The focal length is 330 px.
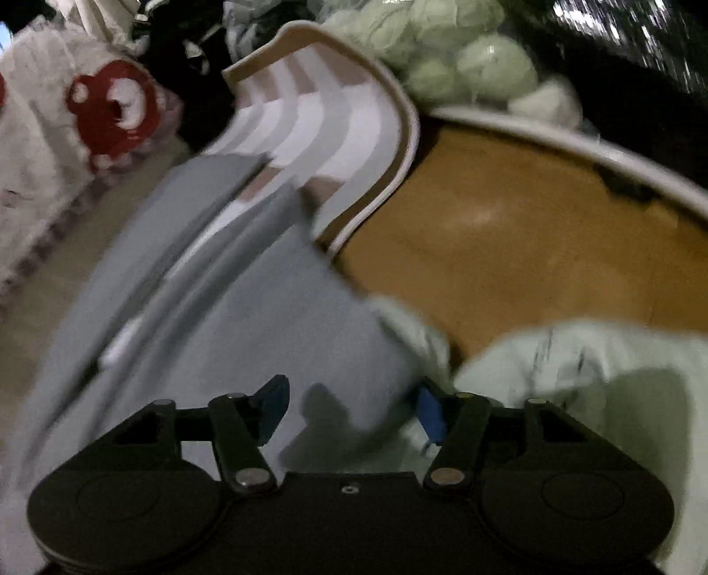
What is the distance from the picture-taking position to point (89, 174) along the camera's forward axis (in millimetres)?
442

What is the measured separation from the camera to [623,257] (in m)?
0.161

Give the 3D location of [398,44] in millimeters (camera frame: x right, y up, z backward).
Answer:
(43, 231, -217)

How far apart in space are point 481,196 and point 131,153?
61.0 cm

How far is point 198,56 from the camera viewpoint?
42.6 cm

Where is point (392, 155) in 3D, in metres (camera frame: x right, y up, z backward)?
(0.037, 0.137, -0.269)

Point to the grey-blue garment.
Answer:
(247, 310)

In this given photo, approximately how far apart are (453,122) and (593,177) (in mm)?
158

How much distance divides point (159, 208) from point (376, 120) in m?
0.434

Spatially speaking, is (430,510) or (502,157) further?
(502,157)

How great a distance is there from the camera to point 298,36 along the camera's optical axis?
26.9 cm

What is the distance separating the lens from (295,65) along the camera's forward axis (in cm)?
33.4

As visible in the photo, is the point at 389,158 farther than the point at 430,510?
Yes

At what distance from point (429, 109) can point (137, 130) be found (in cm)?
52.2

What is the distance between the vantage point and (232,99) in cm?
54.5

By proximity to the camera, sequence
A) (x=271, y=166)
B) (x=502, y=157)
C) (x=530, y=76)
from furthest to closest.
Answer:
(x=271, y=166) → (x=502, y=157) → (x=530, y=76)

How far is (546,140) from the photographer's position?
0.212 meters

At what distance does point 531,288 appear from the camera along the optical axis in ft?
0.597
